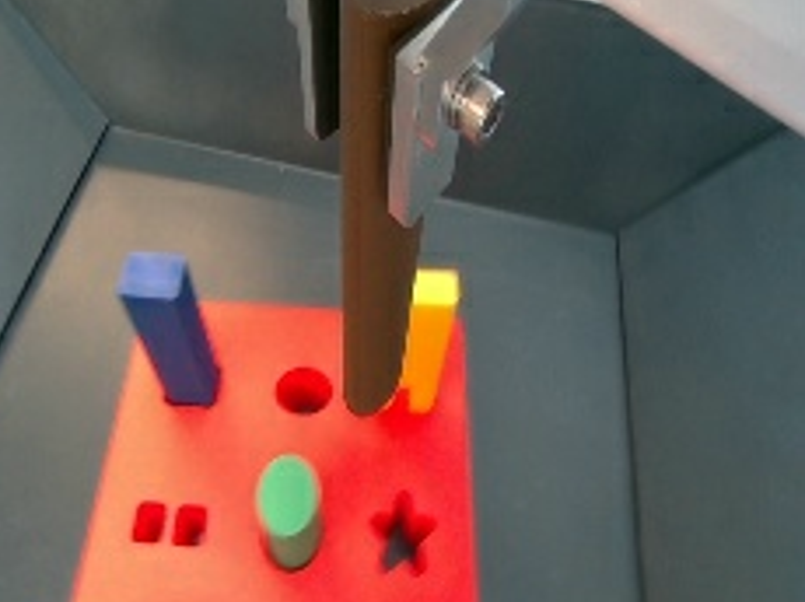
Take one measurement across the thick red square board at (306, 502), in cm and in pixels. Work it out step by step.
True span ≈ 23.0 cm
Endpoints: (96, 502), (470, 502)
Apparent span = 470 - 96 = 374 px
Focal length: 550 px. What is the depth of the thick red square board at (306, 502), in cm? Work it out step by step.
Depth = focal length × true span / apparent span = 550 × 23.0 / 374 = 33.8 cm
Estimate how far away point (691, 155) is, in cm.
43.5
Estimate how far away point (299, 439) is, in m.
0.352
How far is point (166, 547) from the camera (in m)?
0.322
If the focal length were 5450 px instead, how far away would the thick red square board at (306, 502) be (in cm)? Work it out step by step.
Depth = focal length × true span / apparent span = 5450 × 23.0 / 374 = 335.2 cm
